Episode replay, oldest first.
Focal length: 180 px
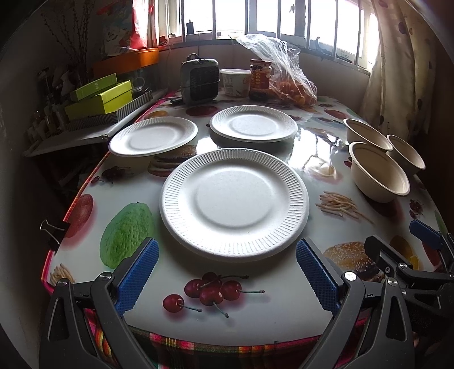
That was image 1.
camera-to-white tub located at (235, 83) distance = 48.0 centimeters.
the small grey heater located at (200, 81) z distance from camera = 40.3 centimeters.
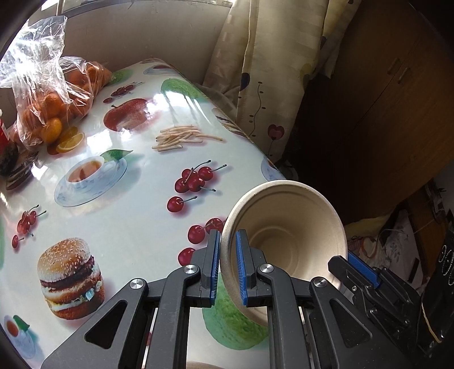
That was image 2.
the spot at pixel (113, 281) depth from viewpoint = 12.4 centimeters.
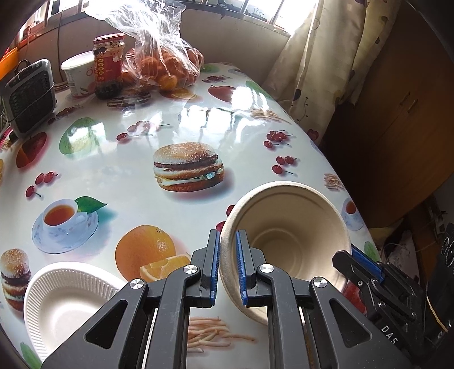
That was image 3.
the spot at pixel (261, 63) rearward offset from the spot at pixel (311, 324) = 51.7 centimeters.
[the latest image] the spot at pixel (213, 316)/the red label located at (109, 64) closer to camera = The spot at pixel (213, 316).
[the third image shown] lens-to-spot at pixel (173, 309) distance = 5.3 centimeters.
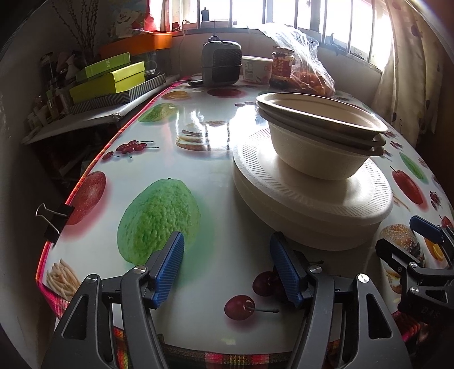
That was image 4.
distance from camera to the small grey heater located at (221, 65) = 36.4 centimeters.
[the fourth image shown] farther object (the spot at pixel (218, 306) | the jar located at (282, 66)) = The jar located at (282, 66).
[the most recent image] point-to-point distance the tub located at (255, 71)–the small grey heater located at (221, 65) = 13.9 centimeters.
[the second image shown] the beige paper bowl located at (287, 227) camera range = 17.6 centimeters.
